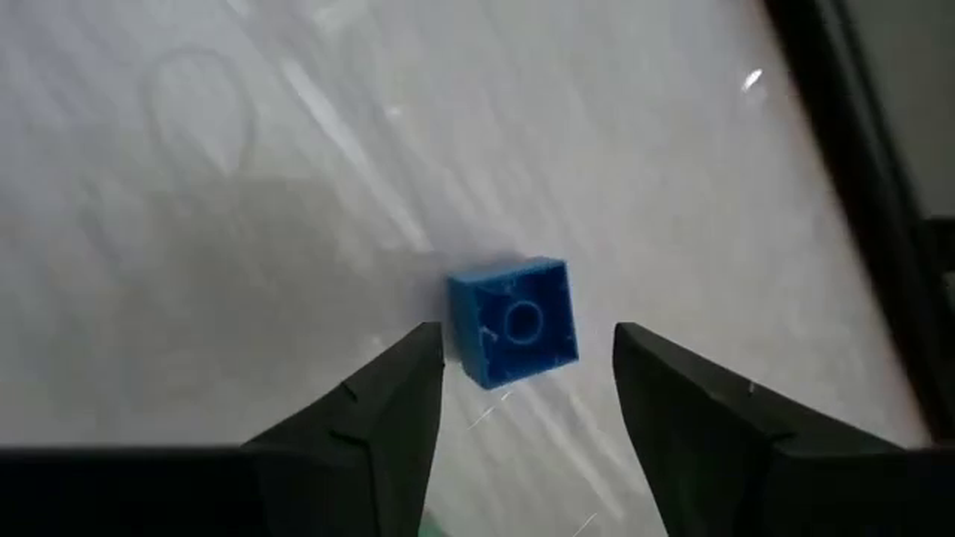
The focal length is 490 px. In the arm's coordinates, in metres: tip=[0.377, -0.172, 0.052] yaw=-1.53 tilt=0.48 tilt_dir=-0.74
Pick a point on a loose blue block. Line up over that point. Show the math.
Loose blue block: at (512, 322)
Spot straight below the gripper: (473, 331)
Error right in the picture ≈ 0.013 m
Error up in the picture ≈ 0.001 m
Picture right, in the arm's axes = (cos(yaw), sin(yaw)) = (cos(-1.53), sin(-1.53)) = (0.041, -0.999)
Picture up, in the arm's axes = (-sin(yaw), cos(yaw)) = (0.999, 0.041)
Move = error right * picture right + error up * picture up = 0.013 * (0.041, -0.999) + 0.001 * (0.999, 0.041) = (0.002, -0.013) m
New position = tip + move = (0.377, -0.172) + (0.002, -0.013) = (0.379, -0.185) m
Length of the move = sqrt(0.002^2 + (-0.013)^2) = 0.013 m
Lined up already (within 0.02 m)? 0.013 < 0.02, so yes
